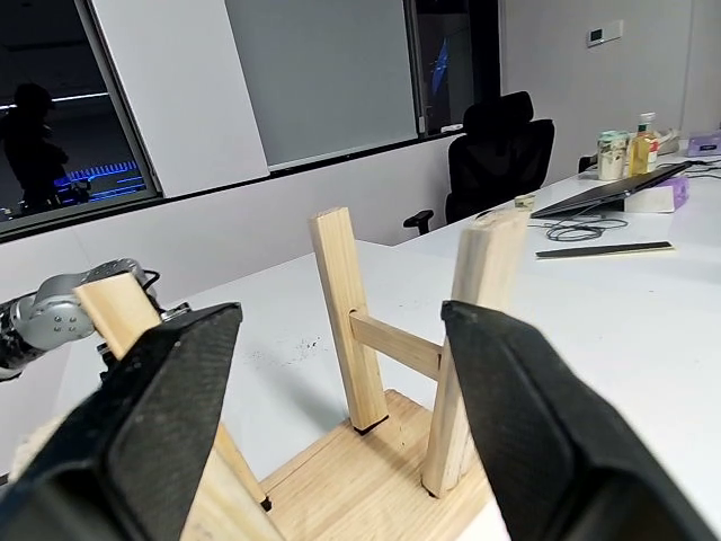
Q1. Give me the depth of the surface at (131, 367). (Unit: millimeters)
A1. Approximately 63mm.

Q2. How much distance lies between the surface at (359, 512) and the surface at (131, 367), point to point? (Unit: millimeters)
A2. Best guess: 246mm.

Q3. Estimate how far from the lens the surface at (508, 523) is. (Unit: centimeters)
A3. Close to 6.8cm.

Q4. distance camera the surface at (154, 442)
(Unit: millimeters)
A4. The camera is 60mm from the surface at (154, 442).

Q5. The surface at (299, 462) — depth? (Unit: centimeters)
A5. 30.9cm from the camera.

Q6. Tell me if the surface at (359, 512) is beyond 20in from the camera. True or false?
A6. False

